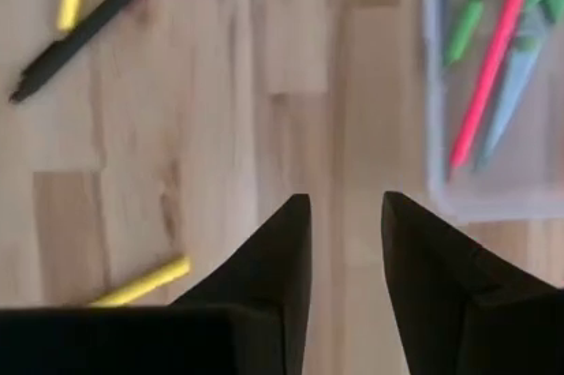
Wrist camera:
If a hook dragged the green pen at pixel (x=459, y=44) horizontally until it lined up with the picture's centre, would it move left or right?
left

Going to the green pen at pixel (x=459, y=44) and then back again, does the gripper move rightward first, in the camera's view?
yes

